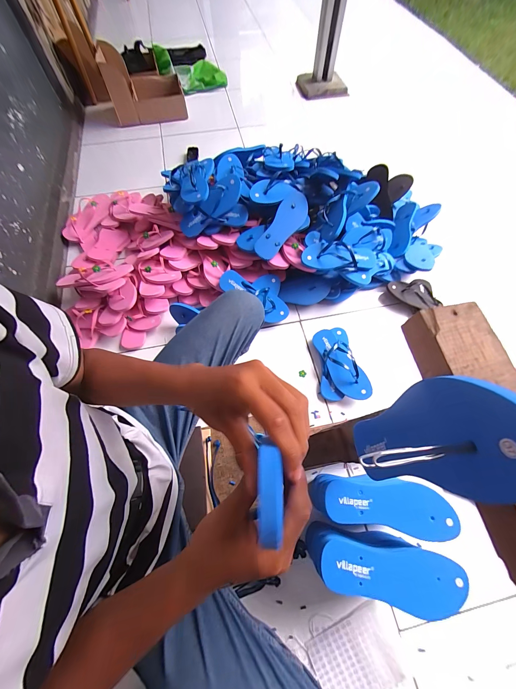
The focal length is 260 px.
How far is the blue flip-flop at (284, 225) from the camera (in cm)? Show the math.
Opposite edges: (305, 197), (257, 255)
Physical size ≈ 24.3 cm
Size in the image = √((305 - 257)² + (255 - 197)²) = 75 px
Distance = focal length × physical size / size in the image = 260 × 24.3 / 75 = 84.2 cm
